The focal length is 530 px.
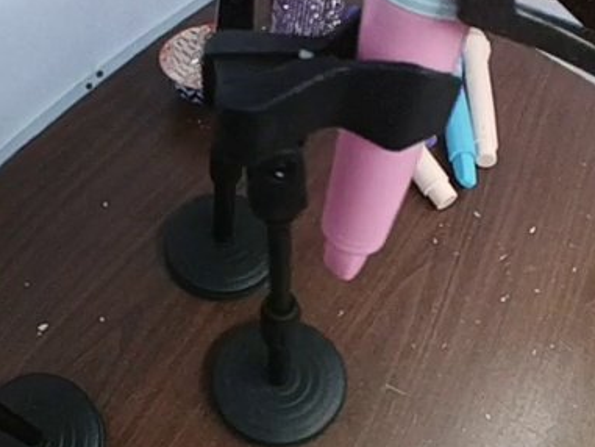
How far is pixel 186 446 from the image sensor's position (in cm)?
38.0

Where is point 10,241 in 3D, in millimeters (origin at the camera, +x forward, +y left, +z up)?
(461, 279, -15)

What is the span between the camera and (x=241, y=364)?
405 millimetres

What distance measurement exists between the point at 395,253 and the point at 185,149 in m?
0.244

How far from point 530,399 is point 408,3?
1.357ft

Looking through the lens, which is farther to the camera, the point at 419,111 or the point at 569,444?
the point at 569,444

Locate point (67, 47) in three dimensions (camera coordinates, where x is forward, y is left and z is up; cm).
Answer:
(55.9, 26.8, 21.0)

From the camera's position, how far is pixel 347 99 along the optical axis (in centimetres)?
15.5

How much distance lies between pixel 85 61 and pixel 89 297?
1.055 ft

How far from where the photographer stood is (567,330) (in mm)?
478

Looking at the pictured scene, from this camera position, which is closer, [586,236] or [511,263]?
[511,263]

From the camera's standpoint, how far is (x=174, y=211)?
50.1 centimetres

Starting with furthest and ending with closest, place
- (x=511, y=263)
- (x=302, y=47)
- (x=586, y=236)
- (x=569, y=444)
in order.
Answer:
1. (x=586, y=236)
2. (x=511, y=263)
3. (x=569, y=444)
4. (x=302, y=47)

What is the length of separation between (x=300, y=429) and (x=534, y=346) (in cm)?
24.6

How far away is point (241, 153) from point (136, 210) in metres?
0.375

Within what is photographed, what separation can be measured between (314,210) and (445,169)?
16.5 cm

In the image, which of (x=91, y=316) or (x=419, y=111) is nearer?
(x=419, y=111)

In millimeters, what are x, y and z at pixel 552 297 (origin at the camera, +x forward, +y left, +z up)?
(498, -264, -74)

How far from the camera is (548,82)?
27.93 inches

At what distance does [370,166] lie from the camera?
0.186 m

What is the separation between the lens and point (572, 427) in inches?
16.56

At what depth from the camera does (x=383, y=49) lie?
15.2cm

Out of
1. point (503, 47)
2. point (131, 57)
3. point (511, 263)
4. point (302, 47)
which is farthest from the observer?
point (503, 47)
